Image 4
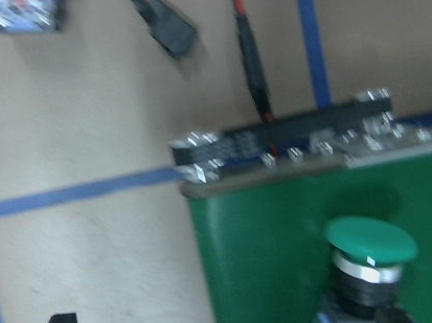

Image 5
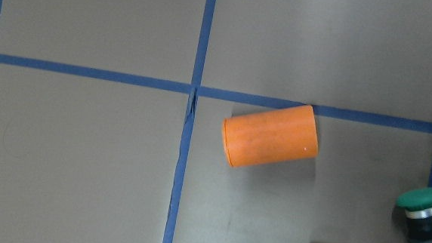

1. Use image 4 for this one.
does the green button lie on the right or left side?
right
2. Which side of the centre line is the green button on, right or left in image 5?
right
